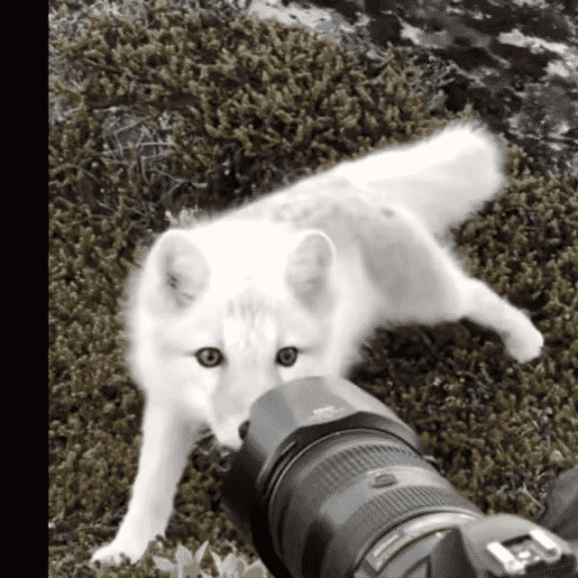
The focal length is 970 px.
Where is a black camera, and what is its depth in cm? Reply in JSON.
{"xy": [368, 497], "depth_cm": 52.7}
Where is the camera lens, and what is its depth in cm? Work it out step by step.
Pixel: (351, 500)
Opposite edges: (270, 531), (435, 468)
Size in pixels = sqrt((435 - 270)^2 + (531 - 468)^2) = 177 px
Actual size: about 9.8 cm
Distance from the camera = focal length * actual size / size in pixels = 970 * 9.8 / 177 = 53.7 cm
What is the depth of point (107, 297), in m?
0.722
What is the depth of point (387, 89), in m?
0.748
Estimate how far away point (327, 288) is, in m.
0.735
